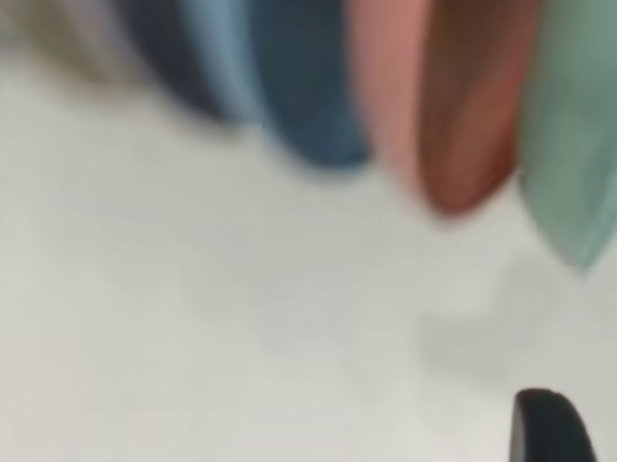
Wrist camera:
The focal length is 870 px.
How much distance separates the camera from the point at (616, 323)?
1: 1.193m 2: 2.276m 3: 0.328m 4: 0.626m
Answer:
3
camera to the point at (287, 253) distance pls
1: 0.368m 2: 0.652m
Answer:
1
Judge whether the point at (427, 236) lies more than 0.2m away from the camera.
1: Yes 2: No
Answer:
1
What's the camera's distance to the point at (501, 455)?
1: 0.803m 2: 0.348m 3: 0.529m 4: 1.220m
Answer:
2
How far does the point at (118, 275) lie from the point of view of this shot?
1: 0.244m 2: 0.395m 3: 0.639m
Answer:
2
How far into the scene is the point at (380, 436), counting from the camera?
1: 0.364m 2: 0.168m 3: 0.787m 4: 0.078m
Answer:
1
